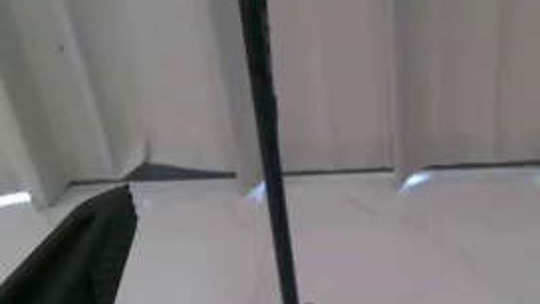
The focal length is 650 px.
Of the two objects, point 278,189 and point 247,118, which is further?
point 247,118

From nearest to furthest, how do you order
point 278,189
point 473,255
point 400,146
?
point 278,189
point 473,255
point 400,146

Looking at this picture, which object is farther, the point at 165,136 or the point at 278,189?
the point at 165,136

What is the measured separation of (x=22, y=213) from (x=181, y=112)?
1.578 feet

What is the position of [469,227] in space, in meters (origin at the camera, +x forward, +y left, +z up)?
(1.418, -0.454, -0.170)

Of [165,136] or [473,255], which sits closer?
[473,255]

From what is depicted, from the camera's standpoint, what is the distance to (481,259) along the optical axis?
131.0 centimetres

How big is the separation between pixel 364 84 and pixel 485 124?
12.95 inches

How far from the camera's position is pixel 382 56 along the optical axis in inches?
62.05

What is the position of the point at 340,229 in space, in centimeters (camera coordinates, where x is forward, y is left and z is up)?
(148.0, -16.7, -18.1)

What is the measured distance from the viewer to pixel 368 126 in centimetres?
166.1

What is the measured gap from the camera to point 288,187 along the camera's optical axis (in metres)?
1.692

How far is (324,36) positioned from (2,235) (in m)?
0.914

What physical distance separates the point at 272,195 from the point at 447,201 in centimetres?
81.5

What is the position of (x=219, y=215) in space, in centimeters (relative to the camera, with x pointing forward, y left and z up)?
(159.8, 12.0, -15.9)

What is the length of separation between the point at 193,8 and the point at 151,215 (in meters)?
0.506

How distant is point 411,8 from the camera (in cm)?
152.0

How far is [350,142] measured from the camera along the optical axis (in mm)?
1688

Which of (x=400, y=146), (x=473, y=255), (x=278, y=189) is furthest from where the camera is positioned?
(x=400, y=146)

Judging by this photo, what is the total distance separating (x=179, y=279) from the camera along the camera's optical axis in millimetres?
1368

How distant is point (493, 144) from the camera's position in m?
1.641

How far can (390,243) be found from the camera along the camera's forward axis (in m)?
1.405

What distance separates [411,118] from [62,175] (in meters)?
0.941
